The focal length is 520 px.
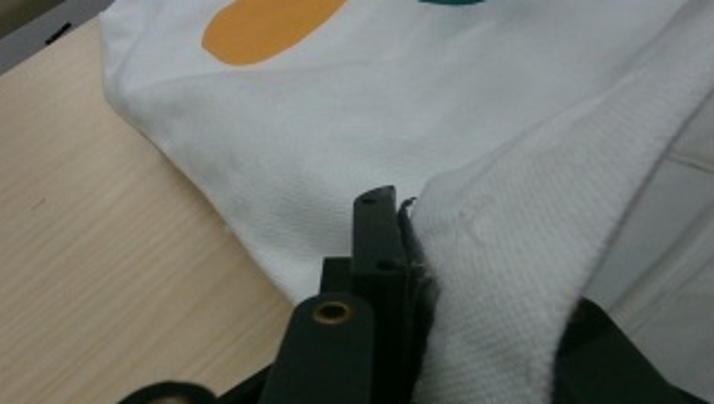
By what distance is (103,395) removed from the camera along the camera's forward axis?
0.688ft

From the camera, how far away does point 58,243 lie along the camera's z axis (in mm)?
277

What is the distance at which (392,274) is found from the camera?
0.08 metres

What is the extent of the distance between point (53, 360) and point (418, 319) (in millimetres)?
207

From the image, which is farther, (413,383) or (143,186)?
(143,186)

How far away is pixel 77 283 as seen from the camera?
255 mm

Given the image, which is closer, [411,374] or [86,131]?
[411,374]

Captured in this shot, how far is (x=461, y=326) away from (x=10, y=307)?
0.26 m

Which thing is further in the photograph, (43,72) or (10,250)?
(43,72)

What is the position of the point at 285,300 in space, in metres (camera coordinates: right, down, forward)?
(-0.029, 0.040, 0.214)

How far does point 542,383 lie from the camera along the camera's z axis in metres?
0.07

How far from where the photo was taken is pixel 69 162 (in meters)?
0.32

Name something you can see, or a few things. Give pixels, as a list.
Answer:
- thick white hem (489,264)

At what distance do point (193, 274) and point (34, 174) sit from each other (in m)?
0.16

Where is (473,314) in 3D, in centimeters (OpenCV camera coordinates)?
(1.7, 1.7, 7.6)

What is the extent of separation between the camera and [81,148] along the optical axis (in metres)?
0.33

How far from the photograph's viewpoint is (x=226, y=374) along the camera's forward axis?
0.656 feet
